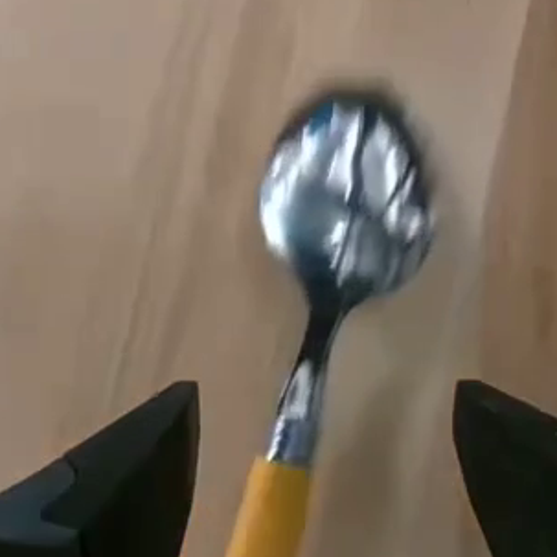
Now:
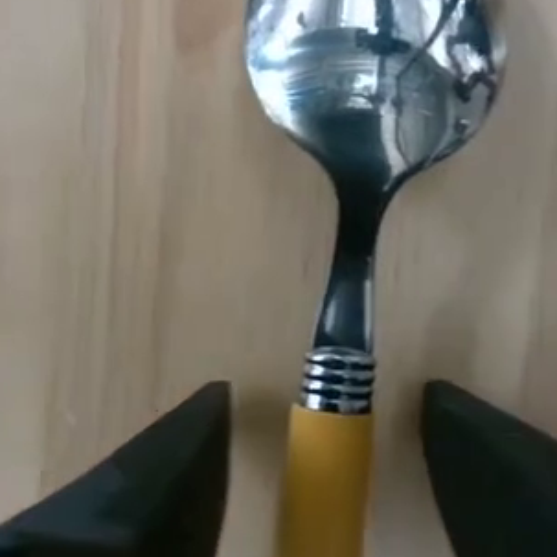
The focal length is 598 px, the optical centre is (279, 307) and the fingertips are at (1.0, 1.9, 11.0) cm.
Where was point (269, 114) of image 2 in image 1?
[266, 234]
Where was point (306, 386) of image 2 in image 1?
[266, 443]
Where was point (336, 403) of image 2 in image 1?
[287, 457]
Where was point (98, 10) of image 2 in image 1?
[152, 148]
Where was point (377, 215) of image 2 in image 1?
[338, 318]
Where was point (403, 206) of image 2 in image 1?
[355, 324]
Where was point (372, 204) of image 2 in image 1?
[335, 307]
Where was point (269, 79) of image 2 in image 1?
[271, 210]
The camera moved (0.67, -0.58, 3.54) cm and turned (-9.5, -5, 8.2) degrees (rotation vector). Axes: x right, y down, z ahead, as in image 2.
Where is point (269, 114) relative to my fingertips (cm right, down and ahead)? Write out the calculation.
Match in image 1: (266, 234)
Lens distortion: small
Corrected for the turn = (266, 234) rotated by (9.5, 5, -8.2) degrees = (301, 129)
Shift in x = 301 - 269 = 32 px
Pixels from centre = 301 - 279 = 22 px
Depth = (focal length × move right - pixels from centre × move ahead) / shift = (598 × 0.67 - 22 × 3.54) / 32 = (400.66 - 77.88) / 32 = 322.78 / 32 = 10.1 cm
Right of the camera = (x - centre x) × depth / focal length = (269 - 279) × 10.1 / 598 = -0.2 cm
Down from the camera = (y - centre y) × depth / focal length = (114 - 307) × 10.1 / 598 = -3.3 cm
From the fingertips = (right, down, depth) - fingertips = (-0.2, -3.3, 10.1) - (1.0, 1.9, 11.0) = (-1.2, -5.2, -0.9) cm
Between the fingers? no
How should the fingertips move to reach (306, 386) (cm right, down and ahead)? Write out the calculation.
Match in image 1: (266, 443)
Lens distortion: small
Corrected for the turn = (266, 443) rotated by (9.5, 5, -8.2) degrees = (330, 339)
Shift in y = 339 - 386 = -47 px
Pixels from centre = 339 - 307 = 32 px
Depth = (focal length × move down - pixels from centre × move ahead) / shift = (598 × (-0.58) - 32 × 3.54) / (-47) = (-346.84 - 113.28) / (-47) = -460.12 / (-47) = 9.8 cm
Right of the camera = (x - centre x) × depth / focal length = (306 - 279) × 9.8 / 598 = 0.4 cm
Down from the camera = (y - centre y) × depth / focal length = (386 - 307) × 9.8 / 598 = 1.3 cm
From the fingertips = (right, down, depth) - fingertips = (0.4, 1.3, 9.8) - (1.0, 1.9, 11.0) = (-0.6, -0.6, -1.2) cm
Between the fingers? yes
